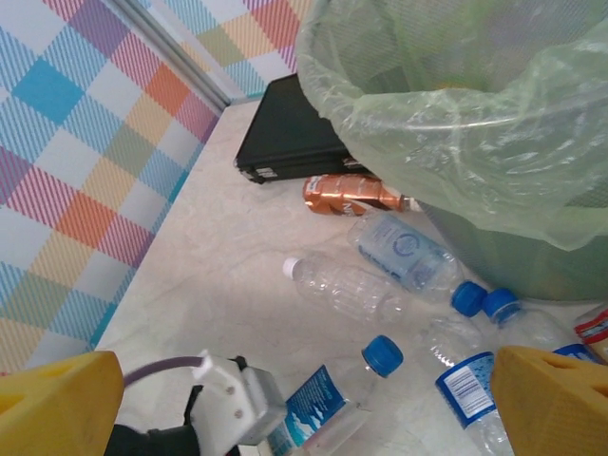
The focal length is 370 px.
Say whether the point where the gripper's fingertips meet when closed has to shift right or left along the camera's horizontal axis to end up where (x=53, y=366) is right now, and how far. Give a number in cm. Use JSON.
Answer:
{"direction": "left", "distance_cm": 5.6}

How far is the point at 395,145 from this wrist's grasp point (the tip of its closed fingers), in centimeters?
11.0

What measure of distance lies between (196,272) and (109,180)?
0.301 m

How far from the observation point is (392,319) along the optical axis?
419mm

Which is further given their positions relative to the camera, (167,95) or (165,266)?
(167,95)

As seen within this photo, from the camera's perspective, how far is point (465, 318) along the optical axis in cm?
37.0

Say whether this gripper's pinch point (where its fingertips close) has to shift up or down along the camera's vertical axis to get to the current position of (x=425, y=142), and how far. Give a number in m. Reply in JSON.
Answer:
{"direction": "up", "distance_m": 0.071}

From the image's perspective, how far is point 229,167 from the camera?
77.2 centimetres

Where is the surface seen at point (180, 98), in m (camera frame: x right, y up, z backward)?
(-0.285, 0.312, -0.886)

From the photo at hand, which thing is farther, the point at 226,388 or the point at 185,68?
the point at 185,68

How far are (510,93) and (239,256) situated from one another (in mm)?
523

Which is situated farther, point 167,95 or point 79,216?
point 167,95

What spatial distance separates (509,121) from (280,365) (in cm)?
41.4

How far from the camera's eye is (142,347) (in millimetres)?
647

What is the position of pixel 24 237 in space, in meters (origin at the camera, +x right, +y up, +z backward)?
(-0.498, -0.014, -0.668)

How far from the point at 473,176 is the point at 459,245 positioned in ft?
0.609

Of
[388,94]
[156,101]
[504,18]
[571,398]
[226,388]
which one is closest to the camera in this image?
[571,398]

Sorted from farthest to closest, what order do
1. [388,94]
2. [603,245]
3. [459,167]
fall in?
1. [603,245]
2. [388,94]
3. [459,167]

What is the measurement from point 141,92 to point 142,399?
0.621 metres

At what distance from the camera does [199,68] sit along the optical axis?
0.883 meters

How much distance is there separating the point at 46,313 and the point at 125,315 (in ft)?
0.485

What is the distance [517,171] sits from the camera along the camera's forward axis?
136 mm

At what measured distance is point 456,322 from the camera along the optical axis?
0.364 m

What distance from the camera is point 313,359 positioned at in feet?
1.485

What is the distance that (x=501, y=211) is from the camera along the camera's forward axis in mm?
150

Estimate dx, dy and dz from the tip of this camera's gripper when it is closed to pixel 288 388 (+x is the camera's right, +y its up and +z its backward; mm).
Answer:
(-15, -159, -361)

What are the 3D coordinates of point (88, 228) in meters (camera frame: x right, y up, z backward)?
(-0.428, 0.002, -0.753)
